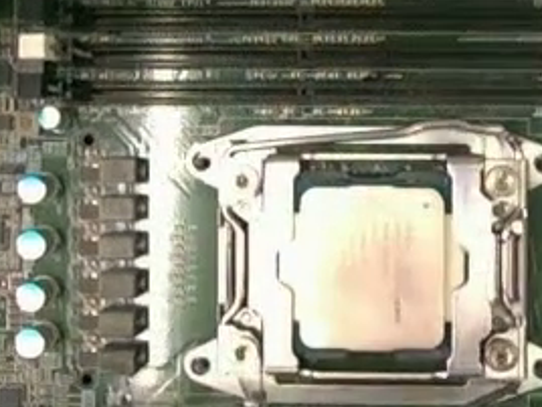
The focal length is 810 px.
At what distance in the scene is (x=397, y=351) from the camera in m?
0.21

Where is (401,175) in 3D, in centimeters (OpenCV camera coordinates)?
(3.5, -0.8, 21.5)

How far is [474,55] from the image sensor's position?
0.21 metres

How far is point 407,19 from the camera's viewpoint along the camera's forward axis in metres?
0.21

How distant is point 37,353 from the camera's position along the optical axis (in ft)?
0.73

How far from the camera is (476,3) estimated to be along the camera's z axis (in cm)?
21.2

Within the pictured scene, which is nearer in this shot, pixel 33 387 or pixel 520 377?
pixel 520 377

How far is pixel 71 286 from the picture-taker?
23.0 centimetres

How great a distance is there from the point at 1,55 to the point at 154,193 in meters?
0.06

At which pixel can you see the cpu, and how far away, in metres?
(371, 262), 0.212 metres

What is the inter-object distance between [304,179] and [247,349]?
0.05 meters

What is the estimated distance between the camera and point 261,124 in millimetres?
223

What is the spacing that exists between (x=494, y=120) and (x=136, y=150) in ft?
0.33

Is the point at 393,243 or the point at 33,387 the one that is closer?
the point at 393,243

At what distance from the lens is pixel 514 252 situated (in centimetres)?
21.0

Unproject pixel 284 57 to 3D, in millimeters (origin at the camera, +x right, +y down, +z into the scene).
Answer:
(4, -40, 219)

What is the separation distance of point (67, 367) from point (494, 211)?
12.5cm
